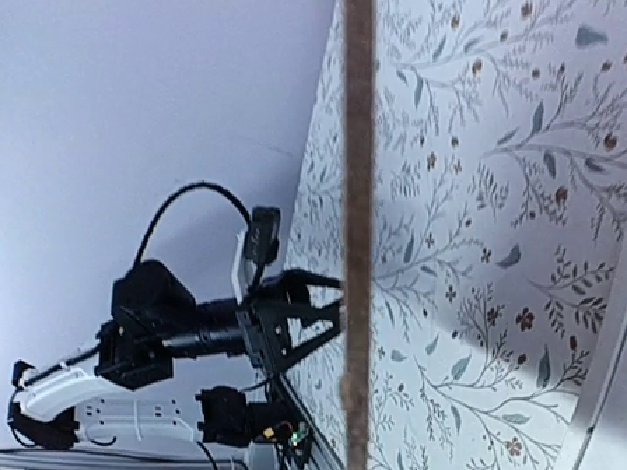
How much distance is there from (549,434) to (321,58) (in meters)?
0.757

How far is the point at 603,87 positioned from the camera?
0.269m

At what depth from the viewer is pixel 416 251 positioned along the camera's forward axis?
1.528 ft

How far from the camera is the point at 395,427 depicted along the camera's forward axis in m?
0.455

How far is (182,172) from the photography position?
2.688 feet

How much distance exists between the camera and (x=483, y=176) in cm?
38.3

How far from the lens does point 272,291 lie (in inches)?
18.52

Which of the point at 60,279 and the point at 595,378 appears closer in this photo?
the point at 595,378

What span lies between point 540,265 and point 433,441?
7.63 inches

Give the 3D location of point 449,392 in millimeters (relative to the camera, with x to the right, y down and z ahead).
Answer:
(118, 136, 387)

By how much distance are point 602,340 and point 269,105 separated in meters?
0.713

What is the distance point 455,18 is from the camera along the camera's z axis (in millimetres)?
441

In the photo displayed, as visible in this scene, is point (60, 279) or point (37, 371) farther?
point (60, 279)

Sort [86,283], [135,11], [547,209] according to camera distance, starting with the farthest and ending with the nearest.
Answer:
[86,283] > [135,11] > [547,209]

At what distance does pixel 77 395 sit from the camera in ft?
1.699

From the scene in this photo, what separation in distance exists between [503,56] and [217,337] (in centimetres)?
37.7

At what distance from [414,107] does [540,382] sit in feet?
1.048

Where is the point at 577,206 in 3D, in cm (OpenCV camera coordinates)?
(17.5, -2.1, 28.5)

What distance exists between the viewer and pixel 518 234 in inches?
13.22

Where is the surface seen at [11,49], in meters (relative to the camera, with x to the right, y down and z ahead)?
(-0.524, -0.323, 0.675)

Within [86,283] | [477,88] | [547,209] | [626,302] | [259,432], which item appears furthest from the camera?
[86,283]

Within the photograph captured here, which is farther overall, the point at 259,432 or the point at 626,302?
the point at 259,432

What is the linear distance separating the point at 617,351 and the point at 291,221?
0.640 metres
